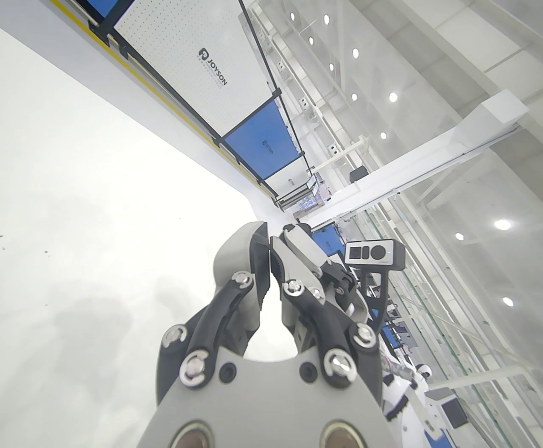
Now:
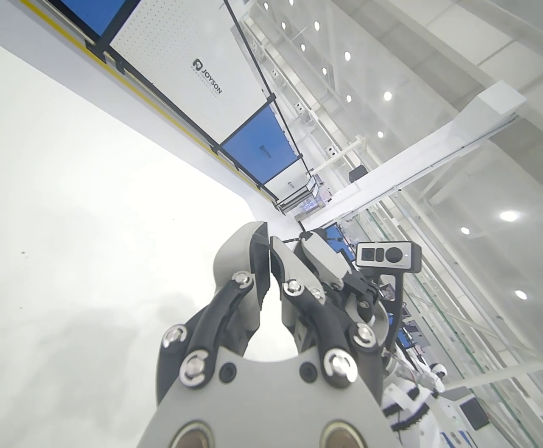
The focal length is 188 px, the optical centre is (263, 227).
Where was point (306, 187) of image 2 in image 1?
[306, 185]
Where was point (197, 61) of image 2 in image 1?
[203, 50]
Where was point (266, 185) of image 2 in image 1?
[267, 180]
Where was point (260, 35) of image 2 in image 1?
[268, 25]
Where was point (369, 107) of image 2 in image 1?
[374, 107]
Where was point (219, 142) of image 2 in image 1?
[221, 135]
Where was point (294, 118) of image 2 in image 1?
[298, 113]
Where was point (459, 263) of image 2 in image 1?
[451, 268]
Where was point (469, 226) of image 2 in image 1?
[463, 232]
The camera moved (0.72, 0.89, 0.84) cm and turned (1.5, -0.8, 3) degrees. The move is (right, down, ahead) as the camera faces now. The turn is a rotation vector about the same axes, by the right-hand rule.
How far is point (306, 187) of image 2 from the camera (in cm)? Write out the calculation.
In image 1: (306, 185)
Lens distortion: small
Without the rotation = (306, 185) rotated by (-1.5, 0.8, -3) degrees = (306, 188)
Parallax in y = 188 - 187 = 1 px, too small to triangulate
Estimated depth ≈ 350.2 cm
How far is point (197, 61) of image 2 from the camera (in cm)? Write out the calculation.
In image 1: (203, 50)
Lens distortion: small
Without the rotation = (203, 50) rotated by (-1.5, 0.8, -3) degrees = (198, 63)
Parallax in y = 63 - 61 = 2 px, too small to triangulate
Estimated depth ≈ 138.9 cm
